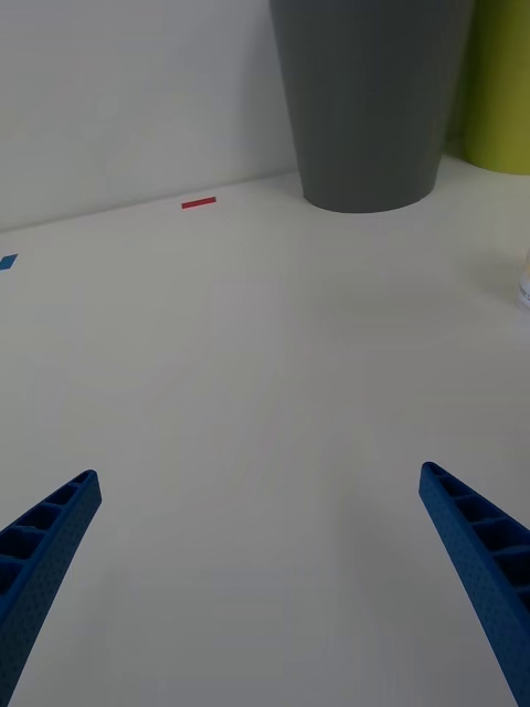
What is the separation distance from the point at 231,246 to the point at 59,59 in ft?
0.98

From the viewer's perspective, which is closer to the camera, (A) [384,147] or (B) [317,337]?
(B) [317,337]

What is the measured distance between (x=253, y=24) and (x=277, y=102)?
0.277 feet

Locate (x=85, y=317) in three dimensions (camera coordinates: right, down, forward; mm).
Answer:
(-164, -35, 399)

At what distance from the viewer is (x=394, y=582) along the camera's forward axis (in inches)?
7.31

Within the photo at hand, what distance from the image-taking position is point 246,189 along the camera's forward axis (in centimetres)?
58.3

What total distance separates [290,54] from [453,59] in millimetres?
150

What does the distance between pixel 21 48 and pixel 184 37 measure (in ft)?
0.59

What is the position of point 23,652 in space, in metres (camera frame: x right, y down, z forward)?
(-0.050, 0.062, 0.090)

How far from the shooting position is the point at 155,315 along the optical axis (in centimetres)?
38.5

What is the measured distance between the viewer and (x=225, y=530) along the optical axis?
0.22 meters

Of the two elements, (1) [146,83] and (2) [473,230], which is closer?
(2) [473,230]

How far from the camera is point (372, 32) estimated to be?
359 millimetres

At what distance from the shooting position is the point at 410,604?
7.02 inches

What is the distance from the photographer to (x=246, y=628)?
0.591 ft

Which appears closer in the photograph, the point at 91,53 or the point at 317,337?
the point at 317,337

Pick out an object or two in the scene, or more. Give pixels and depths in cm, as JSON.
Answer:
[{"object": "gray bin", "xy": [369, 99], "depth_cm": 39.8}]

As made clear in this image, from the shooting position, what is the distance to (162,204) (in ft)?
1.93
